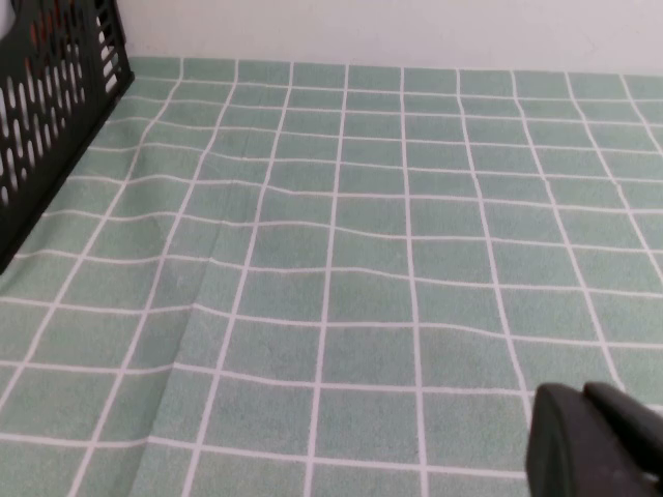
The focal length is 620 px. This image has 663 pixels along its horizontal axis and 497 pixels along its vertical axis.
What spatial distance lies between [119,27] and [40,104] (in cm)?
15.6

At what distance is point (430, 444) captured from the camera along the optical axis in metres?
0.279

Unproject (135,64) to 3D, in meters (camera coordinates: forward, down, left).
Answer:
(0.562, -0.172, 0.168)

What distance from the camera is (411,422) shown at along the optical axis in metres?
0.287

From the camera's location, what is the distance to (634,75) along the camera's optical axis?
22.48 inches

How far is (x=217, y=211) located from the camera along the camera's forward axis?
404 mm

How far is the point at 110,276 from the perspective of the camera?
354mm

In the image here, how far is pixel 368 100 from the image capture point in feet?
1.739

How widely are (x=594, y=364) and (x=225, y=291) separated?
0.643ft

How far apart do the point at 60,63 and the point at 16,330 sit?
7.84 inches

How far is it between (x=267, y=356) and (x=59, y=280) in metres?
0.131

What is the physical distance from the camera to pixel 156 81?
54.6cm

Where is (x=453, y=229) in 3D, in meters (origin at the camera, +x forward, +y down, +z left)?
(0.399, -0.017, -0.082)

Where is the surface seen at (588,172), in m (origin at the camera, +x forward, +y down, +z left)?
(0.453, -0.061, -0.190)

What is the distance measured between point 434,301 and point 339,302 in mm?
53

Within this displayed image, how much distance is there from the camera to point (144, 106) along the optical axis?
513 mm

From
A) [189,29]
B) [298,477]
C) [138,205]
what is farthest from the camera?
[189,29]

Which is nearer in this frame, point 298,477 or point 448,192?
point 298,477

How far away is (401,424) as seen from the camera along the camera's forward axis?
0.286m

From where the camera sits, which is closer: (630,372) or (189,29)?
(630,372)

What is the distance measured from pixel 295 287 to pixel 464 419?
0.117 m

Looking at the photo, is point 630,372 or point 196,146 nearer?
point 630,372

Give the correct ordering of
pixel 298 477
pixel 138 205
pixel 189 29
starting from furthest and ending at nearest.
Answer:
pixel 189 29
pixel 138 205
pixel 298 477
